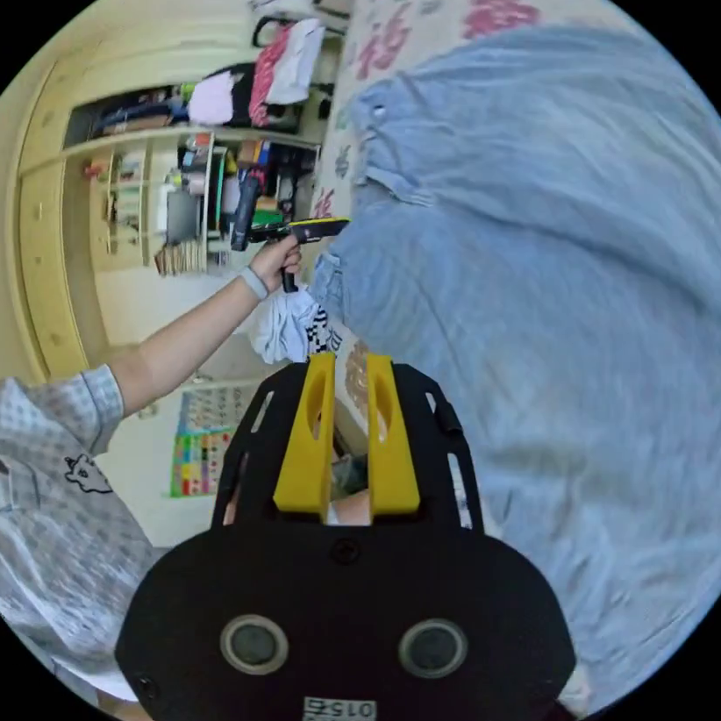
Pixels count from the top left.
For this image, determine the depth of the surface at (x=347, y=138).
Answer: approx. 52.4 centimeters
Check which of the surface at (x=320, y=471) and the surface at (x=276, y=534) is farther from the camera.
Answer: the surface at (x=320, y=471)
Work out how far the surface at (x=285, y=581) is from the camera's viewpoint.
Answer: approx. 3.8 centimeters
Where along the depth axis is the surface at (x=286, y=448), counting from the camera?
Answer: approx. 7.4 centimeters
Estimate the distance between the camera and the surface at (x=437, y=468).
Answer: approx. 6.9 centimeters
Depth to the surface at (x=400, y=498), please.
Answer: approx. 6.1 centimeters
